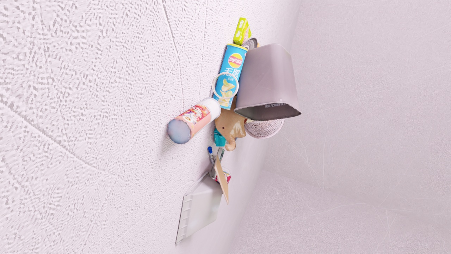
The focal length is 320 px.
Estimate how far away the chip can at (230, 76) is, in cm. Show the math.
Edge pixels: (237, 44), (221, 107)
Physical size across the view ≈ 21.7 cm
Apparent size = √((237 − 221)² + (107 − 44)²) = 65 px
Depth = focal length × physical size ÷ apparent size = 320 × 21.7 ÷ 65 = 106.8 cm
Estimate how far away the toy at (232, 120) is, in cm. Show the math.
Edge pixels: (235, 96), (228, 151)
Physical size across the view ≈ 20.4 cm
Apparent size = √((235 − 228)² + (151 − 96)²) = 55 px
Depth = focal length × physical size ÷ apparent size = 320 × 20.4 ÷ 55 = 118.7 cm
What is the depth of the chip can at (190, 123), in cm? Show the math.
Edge pixels: (169, 137), (220, 105)
Physical size across the view ≈ 16.4 cm
Apparent size = √((220 − 169)² + (137 − 105)²) = 60 px
Depth = focal length × physical size ÷ apparent size = 320 × 16.4 ÷ 60 = 87.5 cm
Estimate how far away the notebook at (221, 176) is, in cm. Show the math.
Edge pixels: (217, 155), (228, 204)
Physical size across the view ≈ 19.9 cm
Apparent size = √((228 − 217)² + (204 − 155)²) = 50 px
Depth = focal length × physical size ÷ apparent size = 320 × 19.9 ÷ 50 = 127.4 cm
